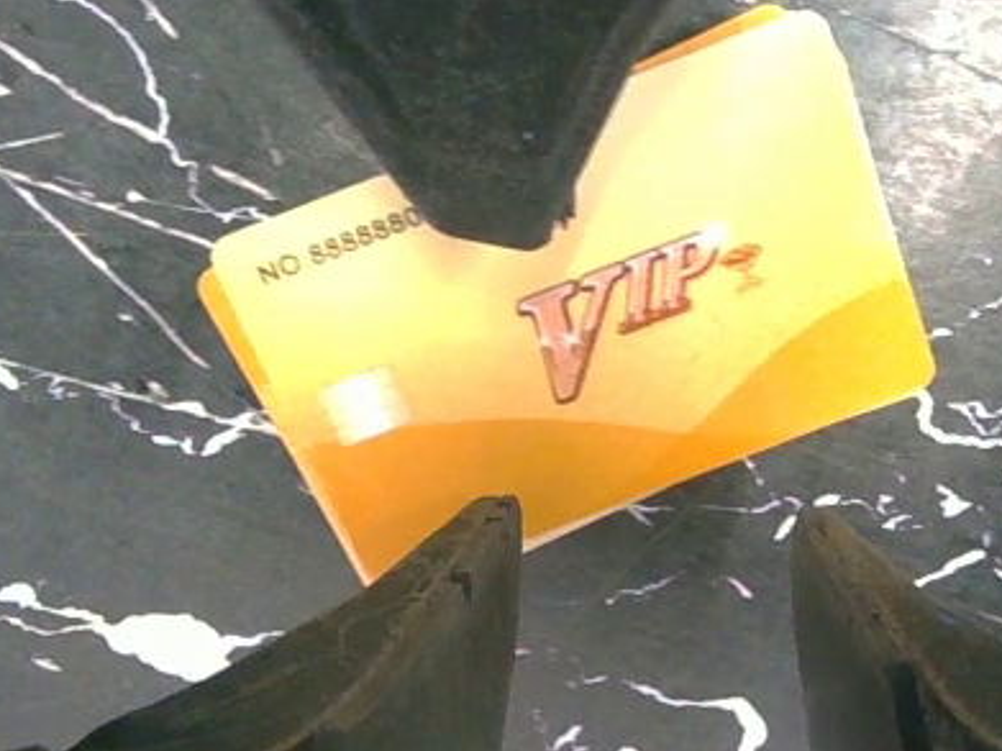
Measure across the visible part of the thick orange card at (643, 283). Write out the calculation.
Actual size ≈ 8.8 cm
Edge pixels: (282, 438), (878, 183)
Size in the image = √((878 - 282)² + (438 - 183)²) = 648 px
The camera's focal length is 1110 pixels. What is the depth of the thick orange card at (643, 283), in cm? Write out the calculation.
Distance = focal length × actual size / size in the image = 1110 × 8.8 / 648 = 15.1 cm
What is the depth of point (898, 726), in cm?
8.1
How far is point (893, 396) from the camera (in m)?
0.156
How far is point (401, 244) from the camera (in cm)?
14.5
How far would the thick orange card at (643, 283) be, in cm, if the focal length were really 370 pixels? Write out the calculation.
Distance = focal length × actual size / size in the image = 370 × 8.8 / 648 = 5.0 cm
